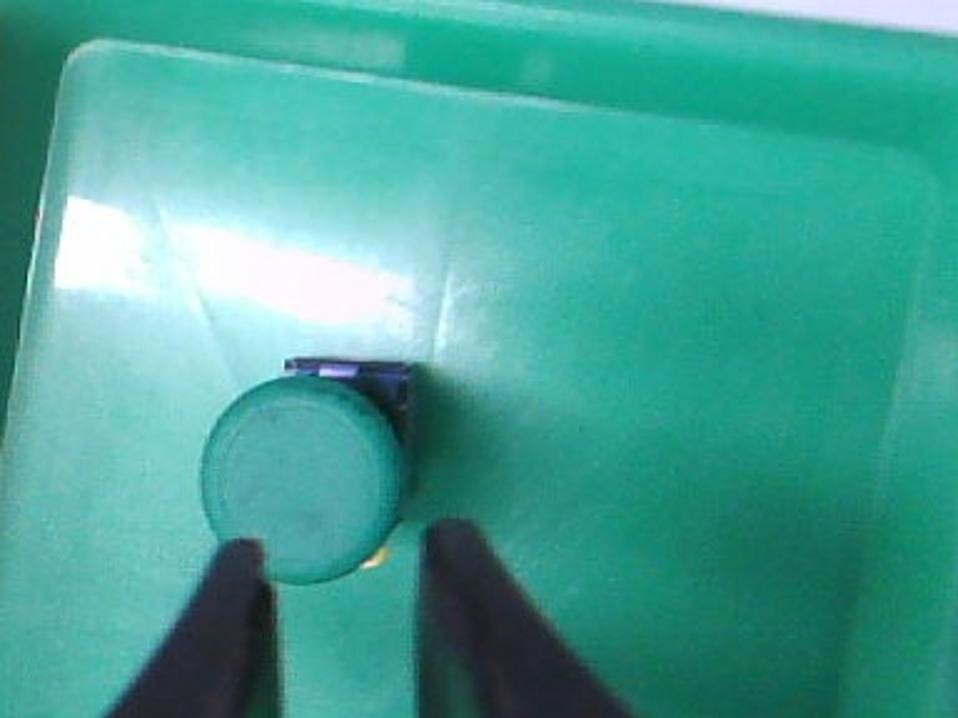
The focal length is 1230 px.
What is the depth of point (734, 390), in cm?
28.2
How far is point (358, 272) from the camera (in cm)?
29.6
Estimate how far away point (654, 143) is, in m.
0.287
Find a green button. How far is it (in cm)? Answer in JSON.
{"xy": [303, 469], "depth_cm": 22.0}
